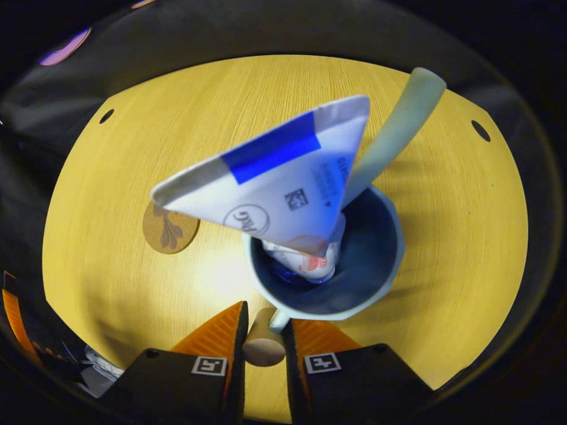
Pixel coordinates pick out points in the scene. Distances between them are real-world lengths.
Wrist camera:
What distance is there between the spot at (224, 138) and the spot at (155, 346)? No need to be exact.
Roughly 32cm.
depth from camera for the spot at (224, 138)
No need to be exact.
The camera is 22cm from the spot at (224, 138).
Please report the distance between the lens and the spot at (176, 279). No need to be exact.
18cm or so.
How far is the spot at (142, 151) from the spot at (176, 279)? No need to be exact.
It comes to 22cm.
Determine whether the spot at (206, 135) or the spot at (181, 279) is closer to the camera.
Going with the spot at (181, 279).
Is the separation between the spot at (166, 339) and the camera under 30cm? (Y/N)
Y.
What's the distance between the spot at (206, 135) and the spot at (181, 279)? No need to be exact.
Around 20cm.
